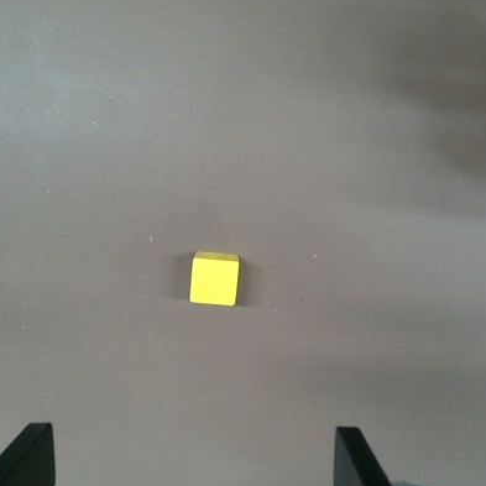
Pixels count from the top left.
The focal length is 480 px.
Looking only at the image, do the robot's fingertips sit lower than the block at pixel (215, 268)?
Yes.

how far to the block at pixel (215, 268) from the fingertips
Close to 14.0 inches.

